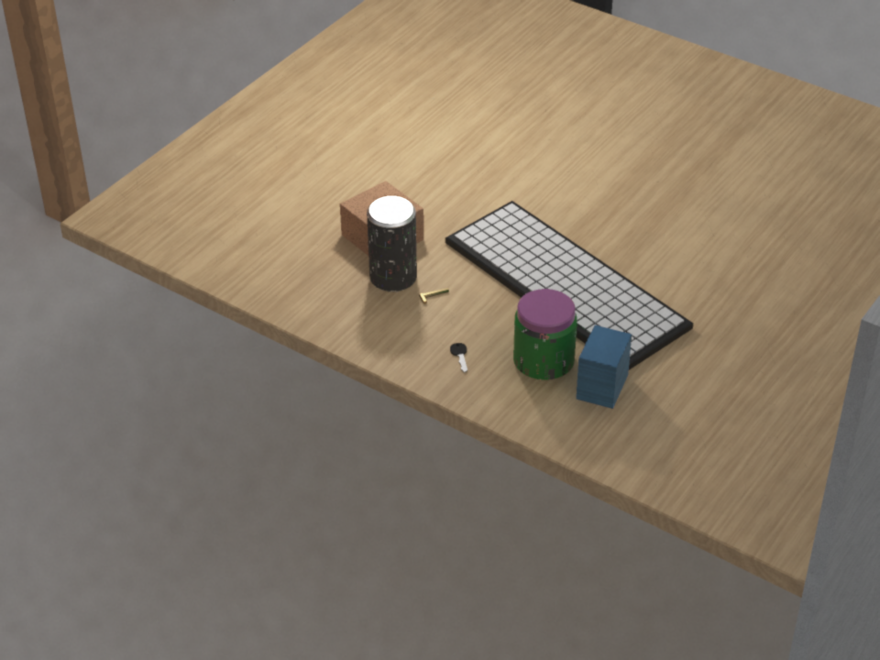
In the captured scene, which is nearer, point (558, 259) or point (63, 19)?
point (558, 259)

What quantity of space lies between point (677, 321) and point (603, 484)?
30.4cm

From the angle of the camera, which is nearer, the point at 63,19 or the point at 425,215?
the point at 425,215

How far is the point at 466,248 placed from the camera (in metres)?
2.40

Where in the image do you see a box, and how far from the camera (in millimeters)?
[603,367], 2137 millimeters

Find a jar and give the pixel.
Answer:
(544, 334)

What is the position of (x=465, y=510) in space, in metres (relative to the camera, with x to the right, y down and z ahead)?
(0.046, 0.331, 3.126)

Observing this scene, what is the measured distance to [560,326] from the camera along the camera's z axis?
2159mm

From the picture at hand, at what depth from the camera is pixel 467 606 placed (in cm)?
296.0

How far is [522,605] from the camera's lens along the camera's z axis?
116.58 inches

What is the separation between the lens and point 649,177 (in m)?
2.54

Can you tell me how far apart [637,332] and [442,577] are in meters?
0.90

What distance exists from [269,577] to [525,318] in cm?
104.5

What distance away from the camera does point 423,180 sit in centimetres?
254.1

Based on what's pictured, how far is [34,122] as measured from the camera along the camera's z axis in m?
3.59

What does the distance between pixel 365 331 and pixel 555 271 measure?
28.0cm

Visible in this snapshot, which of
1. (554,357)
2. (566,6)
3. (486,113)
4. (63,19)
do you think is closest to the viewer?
(554,357)

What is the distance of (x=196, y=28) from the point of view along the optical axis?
14.272ft

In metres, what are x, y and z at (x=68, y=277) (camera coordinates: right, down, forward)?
(-0.792, -0.112, 3.624)
